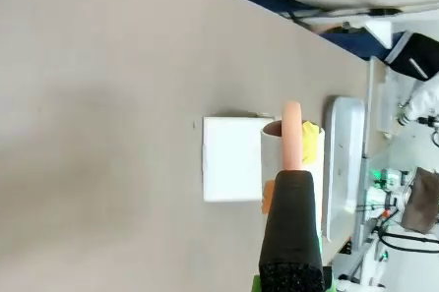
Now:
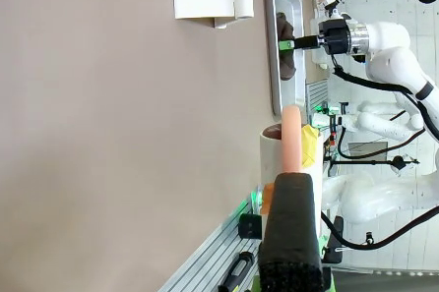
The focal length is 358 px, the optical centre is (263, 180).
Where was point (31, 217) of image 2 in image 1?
out of view
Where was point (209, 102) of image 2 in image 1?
[237, 266]
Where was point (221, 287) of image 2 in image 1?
out of view
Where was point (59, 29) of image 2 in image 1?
[60, 276]
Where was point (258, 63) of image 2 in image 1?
hidden
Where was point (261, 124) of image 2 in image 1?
hidden
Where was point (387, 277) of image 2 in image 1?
out of view
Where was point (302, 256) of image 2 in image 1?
on the gripper
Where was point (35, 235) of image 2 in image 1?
out of view
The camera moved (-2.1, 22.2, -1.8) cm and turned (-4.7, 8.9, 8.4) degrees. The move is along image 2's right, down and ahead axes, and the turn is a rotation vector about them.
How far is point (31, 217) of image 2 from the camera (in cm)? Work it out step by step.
Same point in image 1: out of view, so can't triangulate
Depth ~ 24.8 cm
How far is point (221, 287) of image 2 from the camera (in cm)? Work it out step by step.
Same point in image 1: out of view, so can't triangulate
Depth ~ 92.9 cm
